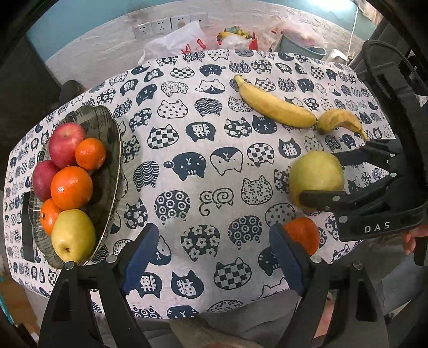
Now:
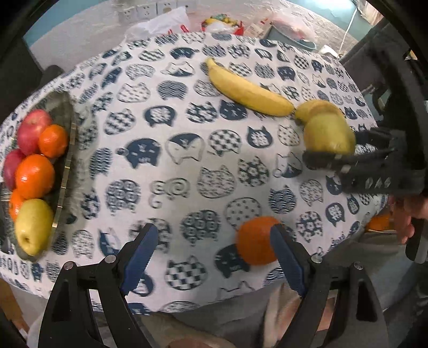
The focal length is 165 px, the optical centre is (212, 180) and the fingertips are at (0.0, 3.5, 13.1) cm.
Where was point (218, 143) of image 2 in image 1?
[256, 155]
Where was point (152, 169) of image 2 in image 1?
[199, 181]
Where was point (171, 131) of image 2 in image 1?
[213, 145]
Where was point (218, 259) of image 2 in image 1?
[260, 259]
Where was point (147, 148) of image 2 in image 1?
[193, 161]
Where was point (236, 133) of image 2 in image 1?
[270, 145]
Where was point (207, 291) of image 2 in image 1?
[251, 289]
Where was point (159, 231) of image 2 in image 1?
[209, 236]
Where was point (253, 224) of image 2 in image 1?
[292, 225]
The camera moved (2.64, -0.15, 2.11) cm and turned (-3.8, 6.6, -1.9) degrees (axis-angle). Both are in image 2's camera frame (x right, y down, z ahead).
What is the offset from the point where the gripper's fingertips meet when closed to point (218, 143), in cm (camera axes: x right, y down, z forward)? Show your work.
Same point in image 1: (256, 155)
Lens distortion: small
Corrected for the turn = (256, 155) rotated by (3.8, -6.6, 1.9) degrees = (238, 146)
Shift in x = 238 - 218 = 20 px
Pixels from centre = 238 - 212 = 26 px
Depth = (focal length · move right - pixels from centre · move ahead) / shift = (165 · 2.64 - 26 · 2.11) / 20 = (435.6 - 54.86) / 20 = 380.74 / 20 = 19.0 cm
Right of the camera = (x - centre x) · depth / focal length = (218 - 212) · 19.0 / 165 = 0.7 cm
Down from the camera = (y - centre y) · depth / focal length = (143 - 180) · 19.0 / 165 = -4.3 cm
From the fingertips = (right, down, depth) - fingertips = (0.7, -4.3, 19.0) - (0.0, 3.5, 13.1) = (0.7, -7.8, 5.9) cm
If I closed now, would that point be between the fingertips? no
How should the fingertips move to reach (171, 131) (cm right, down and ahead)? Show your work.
Same point in image 1: (213, 145)
Lens distortion: too large to triangulate
Estimated depth ≈ 17.9 cm
Right of the camera ≈ -4.7 cm
Down from the camera ≈ -5.6 cm
From the fingertips = (right, down, depth) - fingertips = (-4.7, -5.6, 17.9) - (0.0, 3.5, 13.1) = (-4.7, -9.1, 4.8) cm
If I closed now, would that point be between the fingertips? no
